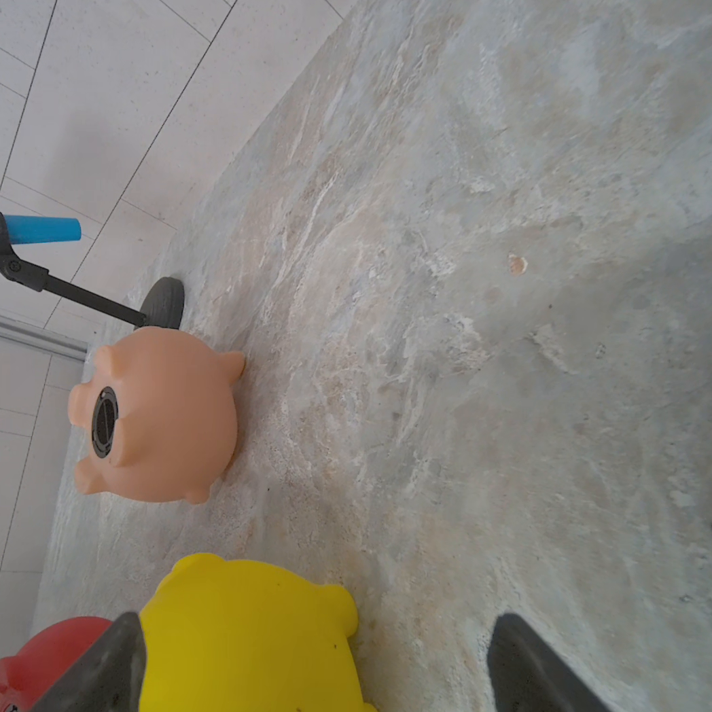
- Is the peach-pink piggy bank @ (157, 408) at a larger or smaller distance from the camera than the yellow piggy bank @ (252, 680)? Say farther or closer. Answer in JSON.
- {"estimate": "farther"}
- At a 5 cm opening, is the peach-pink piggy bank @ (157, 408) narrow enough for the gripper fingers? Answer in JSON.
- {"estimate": false}
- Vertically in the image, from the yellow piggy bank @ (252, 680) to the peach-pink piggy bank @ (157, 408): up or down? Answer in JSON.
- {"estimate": "up"}
